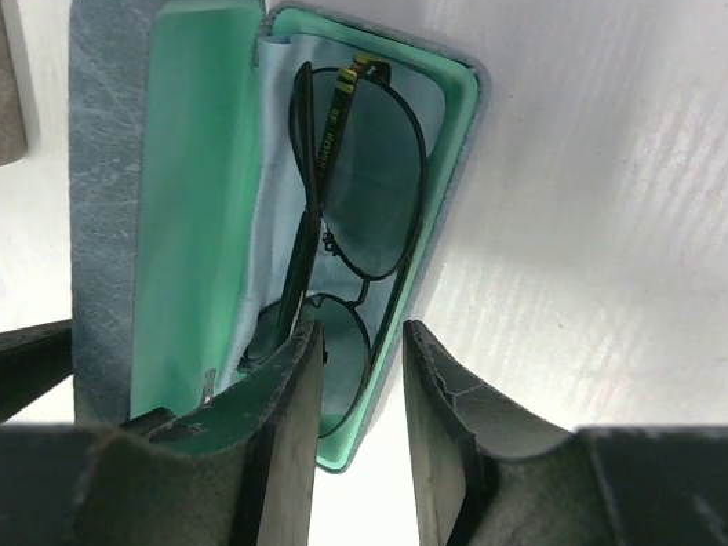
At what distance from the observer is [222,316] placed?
193 mm

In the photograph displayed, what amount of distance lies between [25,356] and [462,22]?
0.478 ft

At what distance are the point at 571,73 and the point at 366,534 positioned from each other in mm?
212

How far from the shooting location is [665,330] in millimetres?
160

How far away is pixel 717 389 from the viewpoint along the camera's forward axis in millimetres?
161

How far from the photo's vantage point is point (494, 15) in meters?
0.14

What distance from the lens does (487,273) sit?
0.573 ft

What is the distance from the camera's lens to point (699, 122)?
0.14 meters

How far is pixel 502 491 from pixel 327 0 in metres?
0.15

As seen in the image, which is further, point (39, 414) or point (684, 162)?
point (39, 414)

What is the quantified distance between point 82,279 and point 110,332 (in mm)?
15

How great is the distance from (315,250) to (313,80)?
0.05 m

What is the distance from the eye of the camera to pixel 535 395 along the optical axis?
18.6 cm

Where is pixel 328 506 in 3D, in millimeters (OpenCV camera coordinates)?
(-16, 109, 252)

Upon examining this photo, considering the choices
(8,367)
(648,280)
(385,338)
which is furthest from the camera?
(385,338)

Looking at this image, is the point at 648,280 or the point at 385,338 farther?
the point at 385,338

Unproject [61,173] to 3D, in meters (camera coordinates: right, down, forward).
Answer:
(-0.131, -0.043, 0.233)

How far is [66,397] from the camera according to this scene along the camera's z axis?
0.30m

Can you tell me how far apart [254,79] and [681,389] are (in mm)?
160

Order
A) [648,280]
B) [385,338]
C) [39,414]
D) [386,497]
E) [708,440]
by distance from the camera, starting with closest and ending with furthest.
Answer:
[708,440]
[648,280]
[385,338]
[386,497]
[39,414]

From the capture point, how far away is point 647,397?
170 mm

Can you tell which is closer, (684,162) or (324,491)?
(684,162)

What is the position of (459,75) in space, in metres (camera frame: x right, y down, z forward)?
(0.025, -0.052, 0.140)
